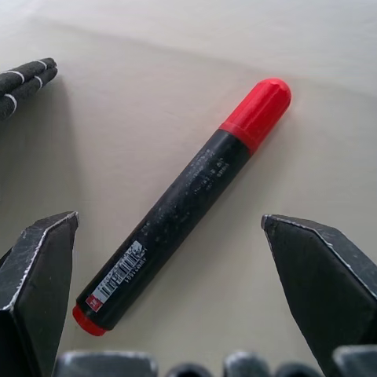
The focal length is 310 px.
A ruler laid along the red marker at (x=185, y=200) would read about 124 mm.
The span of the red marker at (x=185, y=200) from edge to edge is 17 mm.
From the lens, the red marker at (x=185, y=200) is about 119 mm away.
